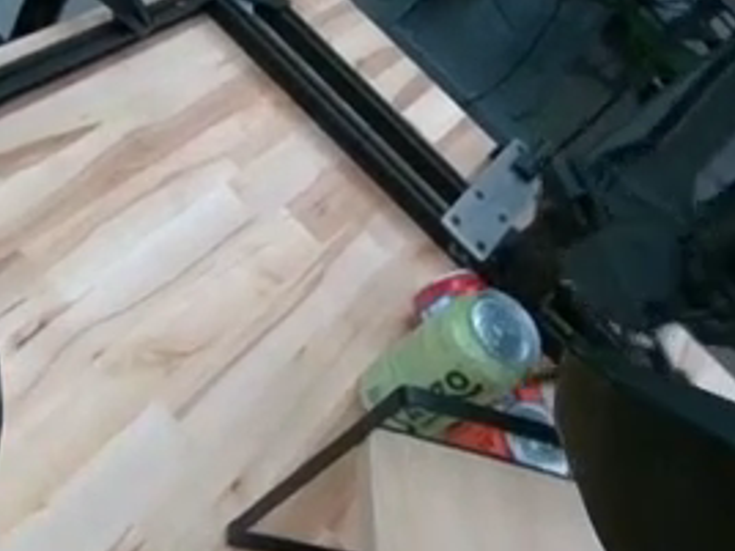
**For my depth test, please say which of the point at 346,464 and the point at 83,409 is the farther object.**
the point at 346,464

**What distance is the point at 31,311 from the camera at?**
52 cm

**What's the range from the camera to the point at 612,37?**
322 cm

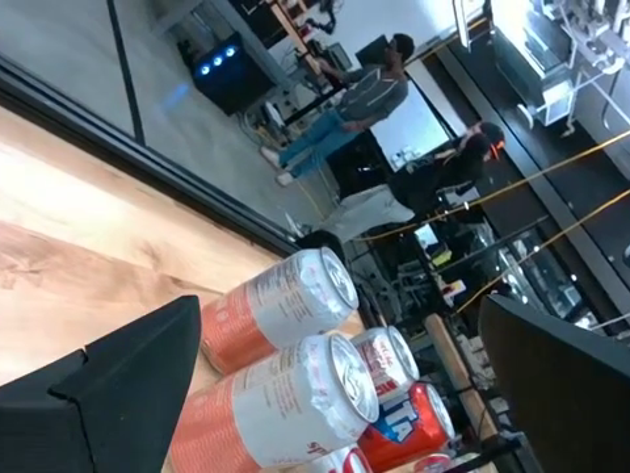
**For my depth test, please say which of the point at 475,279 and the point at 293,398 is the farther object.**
the point at 475,279

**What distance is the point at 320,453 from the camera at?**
23 cm

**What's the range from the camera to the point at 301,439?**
23 cm

